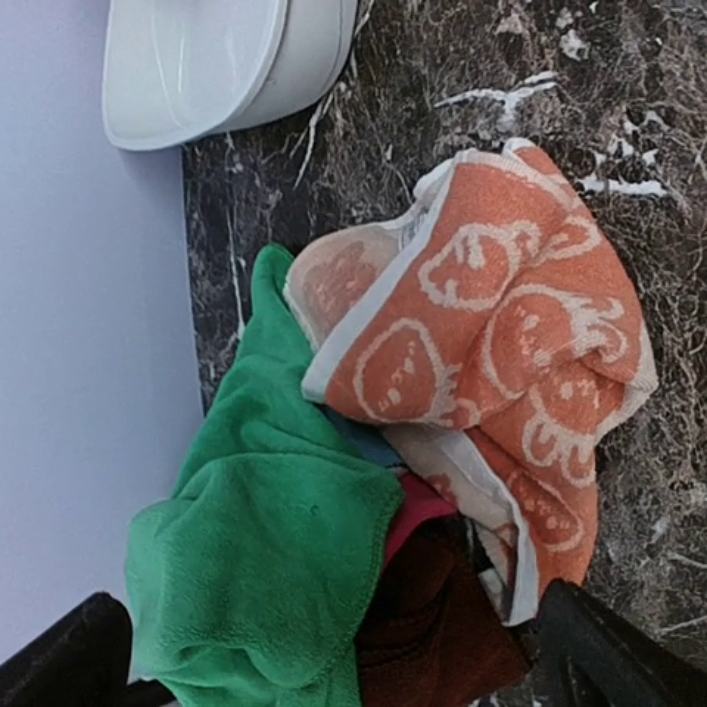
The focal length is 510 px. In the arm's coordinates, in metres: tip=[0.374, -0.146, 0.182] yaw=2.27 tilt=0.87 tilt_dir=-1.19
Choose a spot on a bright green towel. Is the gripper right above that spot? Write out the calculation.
Bright green towel: at (252, 570)
Going straight down, the gripper lands at: (594, 440)
Error right in the image ≈ -0.087 m
Error up in the image ≈ -0.047 m
Image right, in the arm's axes = (cos(yaw), sin(yaw)) = (cos(2.27), sin(2.27)) = (-0.644, 0.765)
Image up, in the arm's axes = (-sin(yaw), cos(yaw)) = (-0.765, -0.644)
Move = error right × image right + error up × image up = -0.087 × (-0.644, 0.765) + (-0.047) × (-0.765, -0.644) = (0.092, -0.036) m
Target = tip + move = (0.374, -0.146) + (0.092, -0.036) = (0.466, -0.182) m
Length of the move = √(0.092² + (-0.036)²) = 0.099 m
Lined up (within 0.02 m)? 0.099 ≥ 0.02, so no
